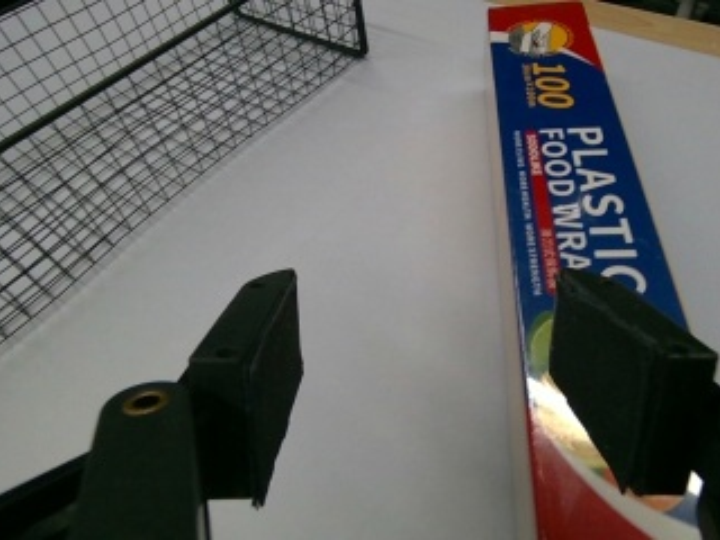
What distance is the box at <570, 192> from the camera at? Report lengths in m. Around 0.182 meters
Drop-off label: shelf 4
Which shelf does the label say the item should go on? Shelf 4
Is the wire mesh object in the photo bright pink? No, the wire mesh object is black.
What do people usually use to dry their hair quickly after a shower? A hair dryer
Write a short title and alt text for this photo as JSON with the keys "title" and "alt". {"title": "Gripper Over a Food Wrap Box", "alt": "Two dark gripper jaws above a white surface, with a blue and red plastic food wrap box on the right and a black wire mesh basket at the upper left."}
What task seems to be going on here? A gripper seems to be reaching toward a box of plastic food wrap, perhaps to pick it up.
